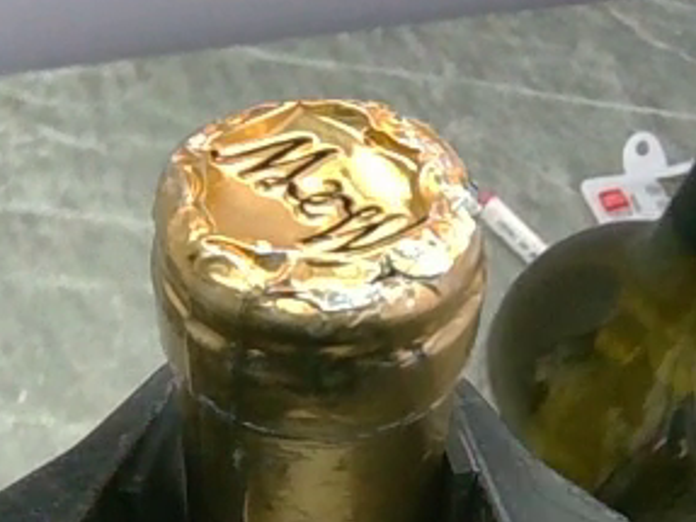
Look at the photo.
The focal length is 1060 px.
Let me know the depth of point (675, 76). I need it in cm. 61.3 centimetres
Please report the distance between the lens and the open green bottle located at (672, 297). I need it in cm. 22.0 centimetres
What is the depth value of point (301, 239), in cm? 9.3 centimetres
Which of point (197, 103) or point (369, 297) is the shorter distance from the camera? point (369, 297)
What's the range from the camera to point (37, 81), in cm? 53.6 centimetres
